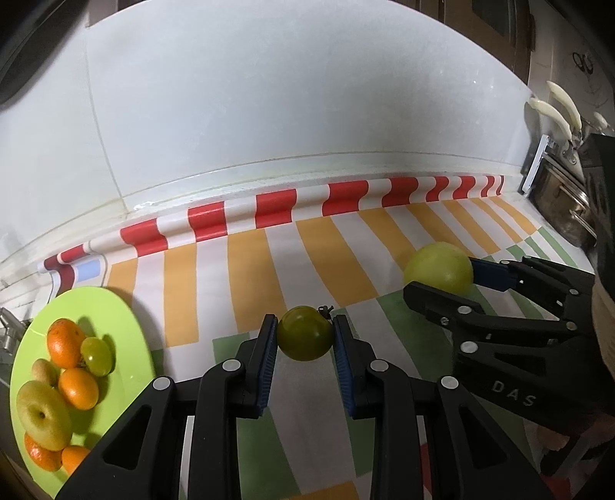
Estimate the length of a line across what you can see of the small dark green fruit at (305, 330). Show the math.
Physical size ≈ 2.7 cm
Opposite edges: (305, 305), (306, 361)
Size in pixels = √((306 - 305)² + (361 - 305)²) = 56 px
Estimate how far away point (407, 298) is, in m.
0.14
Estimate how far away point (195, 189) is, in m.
0.20
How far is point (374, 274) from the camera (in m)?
0.20
